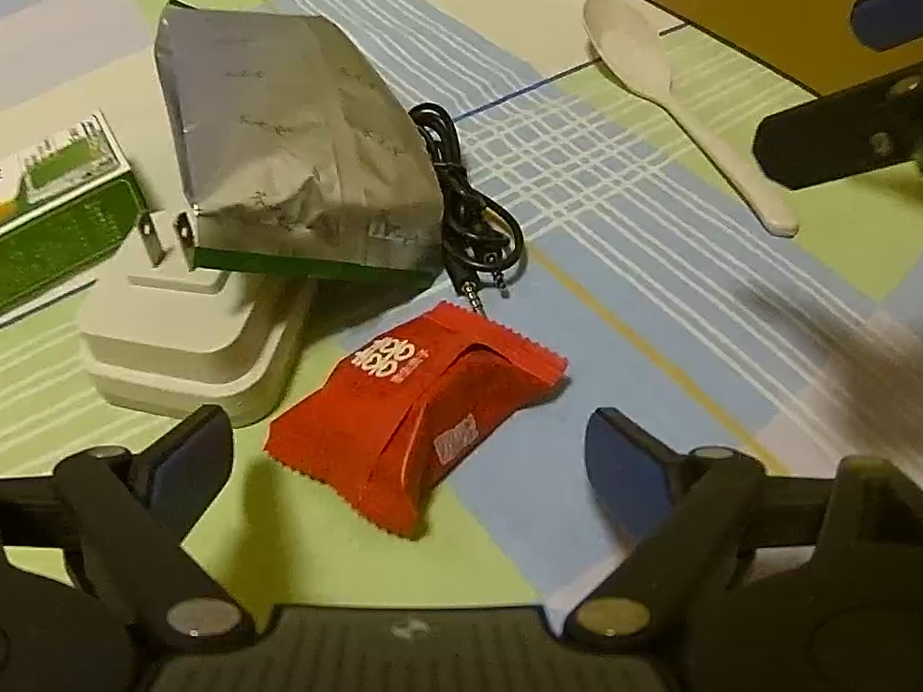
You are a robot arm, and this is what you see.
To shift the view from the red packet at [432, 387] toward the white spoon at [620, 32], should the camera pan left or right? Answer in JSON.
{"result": "right"}

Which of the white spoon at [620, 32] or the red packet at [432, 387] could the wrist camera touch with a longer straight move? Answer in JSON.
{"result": "the white spoon"}

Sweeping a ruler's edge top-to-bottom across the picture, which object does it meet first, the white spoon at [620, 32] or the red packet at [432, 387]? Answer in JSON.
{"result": "the white spoon"}

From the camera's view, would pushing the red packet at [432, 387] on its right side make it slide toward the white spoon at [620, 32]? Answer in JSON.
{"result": "no"}

